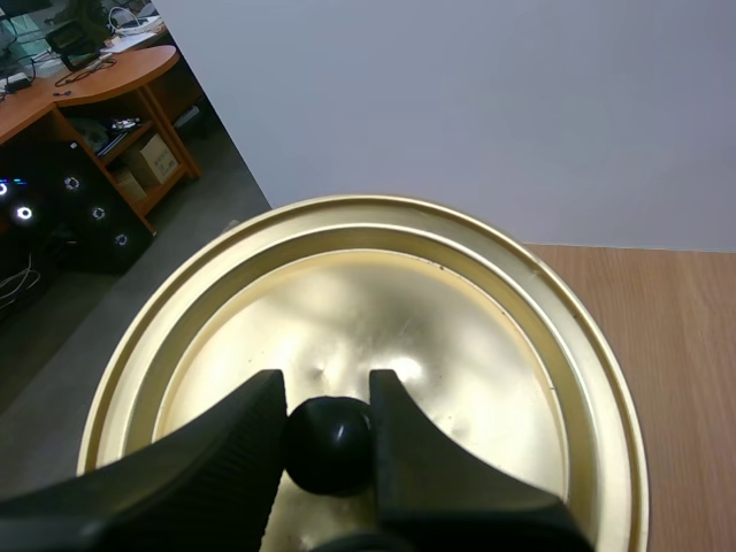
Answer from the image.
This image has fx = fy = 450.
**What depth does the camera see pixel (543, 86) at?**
Depth: 1.4 feet.

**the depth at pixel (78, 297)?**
About 6.5 feet.

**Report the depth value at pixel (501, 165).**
Estimated at 1.6 feet.

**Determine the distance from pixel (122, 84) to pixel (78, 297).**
It's about 3.1 feet.

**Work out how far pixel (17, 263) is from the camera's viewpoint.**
Maybe 7.0 feet.

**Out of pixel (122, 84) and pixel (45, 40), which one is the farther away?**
Looks like pixel (45, 40).

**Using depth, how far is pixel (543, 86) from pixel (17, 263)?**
8.4 feet or so.

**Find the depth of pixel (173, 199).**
The camera is 7.6 feet from pixel (173, 199).

